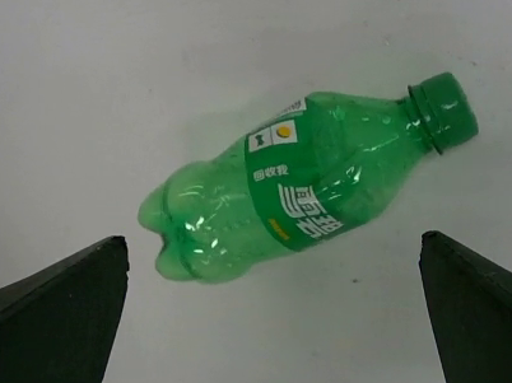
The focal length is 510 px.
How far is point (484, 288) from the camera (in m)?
0.098
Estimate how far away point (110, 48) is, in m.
0.304
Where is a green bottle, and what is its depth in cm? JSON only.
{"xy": [324, 166], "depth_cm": 20.8}
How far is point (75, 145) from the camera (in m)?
0.339
